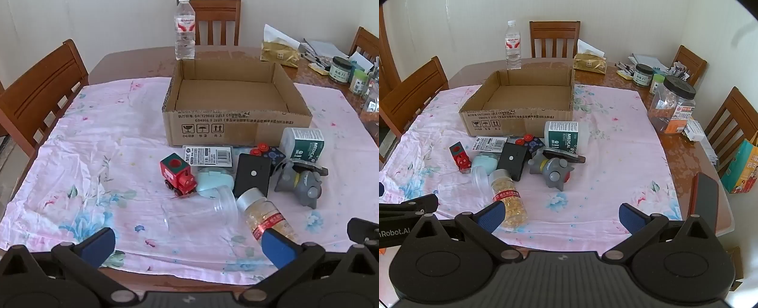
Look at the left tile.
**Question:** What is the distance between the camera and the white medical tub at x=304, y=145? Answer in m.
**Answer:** 0.321

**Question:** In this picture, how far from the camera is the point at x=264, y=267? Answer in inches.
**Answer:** 9.6

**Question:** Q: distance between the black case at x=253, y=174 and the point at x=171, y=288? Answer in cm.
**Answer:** 19.5

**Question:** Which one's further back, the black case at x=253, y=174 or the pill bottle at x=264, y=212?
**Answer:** black case

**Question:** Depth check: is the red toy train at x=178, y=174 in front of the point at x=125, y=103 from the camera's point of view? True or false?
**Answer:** true

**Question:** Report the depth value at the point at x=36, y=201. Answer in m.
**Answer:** 0.322

